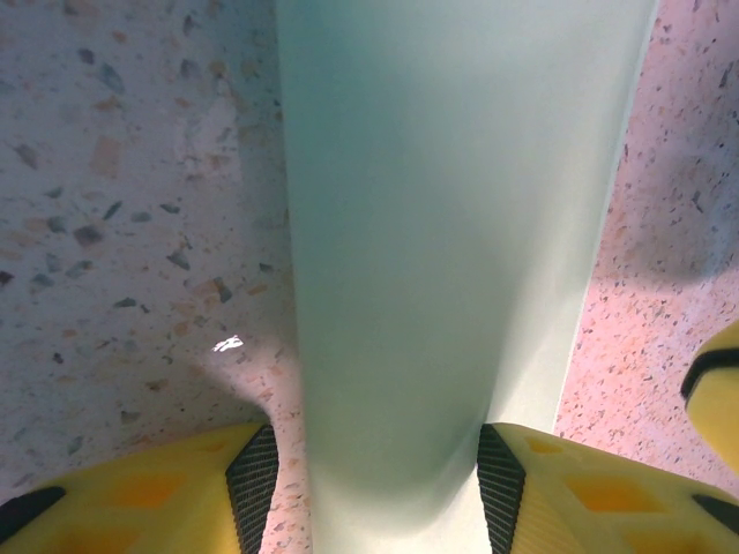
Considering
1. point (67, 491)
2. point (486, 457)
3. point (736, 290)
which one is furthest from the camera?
point (736, 290)

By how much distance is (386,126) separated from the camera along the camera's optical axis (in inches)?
2.99

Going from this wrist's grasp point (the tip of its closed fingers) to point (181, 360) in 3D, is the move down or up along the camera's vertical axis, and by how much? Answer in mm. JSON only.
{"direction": "up", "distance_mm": 20}

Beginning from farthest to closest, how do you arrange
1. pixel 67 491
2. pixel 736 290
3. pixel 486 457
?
pixel 736 290 → pixel 486 457 → pixel 67 491

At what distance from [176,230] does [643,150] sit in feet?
0.354

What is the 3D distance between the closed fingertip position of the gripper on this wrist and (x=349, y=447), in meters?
0.011

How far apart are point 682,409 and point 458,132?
0.577 ft

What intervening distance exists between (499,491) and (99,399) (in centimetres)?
6.9

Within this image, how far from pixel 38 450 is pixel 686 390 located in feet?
0.438

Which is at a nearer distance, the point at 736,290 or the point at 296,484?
the point at 296,484

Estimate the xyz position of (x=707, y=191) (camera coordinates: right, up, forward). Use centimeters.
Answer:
(9.8, 2.5, 12.9)

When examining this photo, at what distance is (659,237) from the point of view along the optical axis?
0.128 metres

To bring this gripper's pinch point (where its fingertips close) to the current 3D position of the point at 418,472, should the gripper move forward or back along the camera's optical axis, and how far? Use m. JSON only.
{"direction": "forward", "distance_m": 0.021}

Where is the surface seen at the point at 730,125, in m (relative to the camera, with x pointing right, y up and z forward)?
(0.098, 0.041, 0.121)

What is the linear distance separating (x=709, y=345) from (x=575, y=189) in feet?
0.156

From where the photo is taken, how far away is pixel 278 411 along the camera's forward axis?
0.298 feet

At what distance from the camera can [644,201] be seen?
118 millimetres

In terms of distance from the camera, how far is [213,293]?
75 mm

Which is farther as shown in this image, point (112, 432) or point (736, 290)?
point (736, 290)

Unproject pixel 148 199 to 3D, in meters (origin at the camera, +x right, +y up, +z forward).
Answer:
(-0.032, 0.011, 0.065)

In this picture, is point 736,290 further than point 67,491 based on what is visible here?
Yes

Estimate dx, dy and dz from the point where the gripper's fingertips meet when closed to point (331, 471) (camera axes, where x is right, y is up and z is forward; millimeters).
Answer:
(-10, -11, 10)

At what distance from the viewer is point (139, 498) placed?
6.1 cm

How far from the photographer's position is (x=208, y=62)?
61mm

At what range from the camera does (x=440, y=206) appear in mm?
87

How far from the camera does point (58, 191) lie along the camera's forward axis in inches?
2.34

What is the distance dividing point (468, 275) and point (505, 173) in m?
0.022
